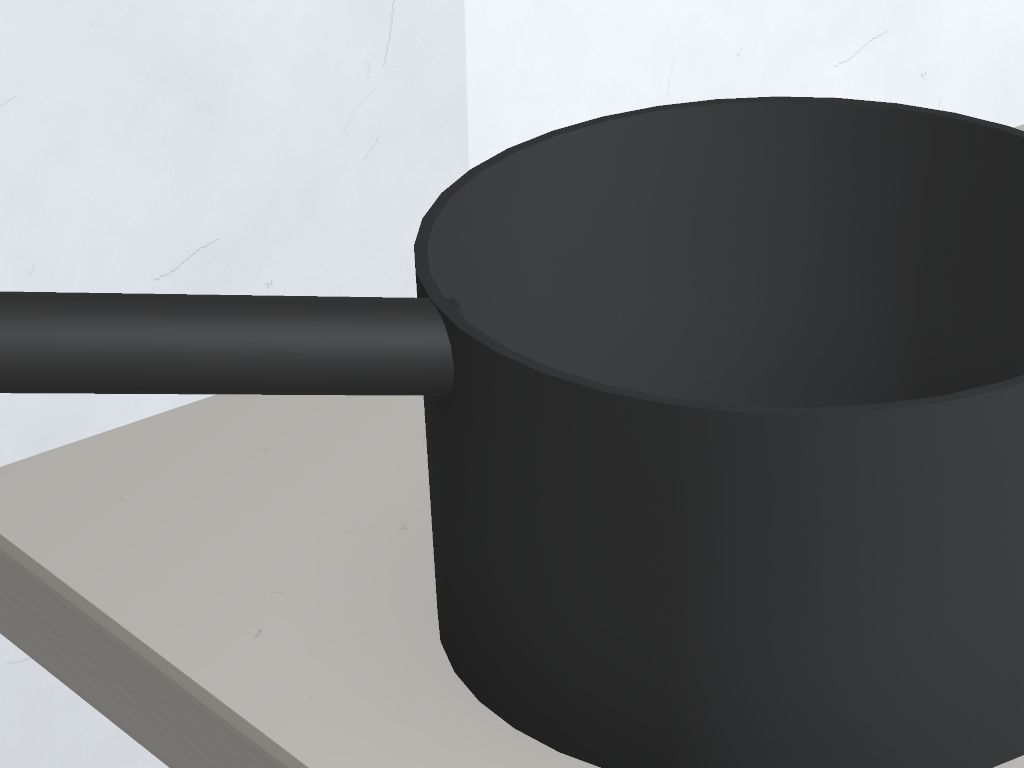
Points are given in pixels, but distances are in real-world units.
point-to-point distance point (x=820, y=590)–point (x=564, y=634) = 6.1 cm
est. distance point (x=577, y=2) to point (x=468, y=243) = 57.6 cm
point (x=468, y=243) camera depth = 93.3 cm
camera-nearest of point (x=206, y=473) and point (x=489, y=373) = Point (x=489, y=373)
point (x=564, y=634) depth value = 86.6 cm
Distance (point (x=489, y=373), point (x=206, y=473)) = 16.9 cm
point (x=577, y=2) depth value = 149.8 cm
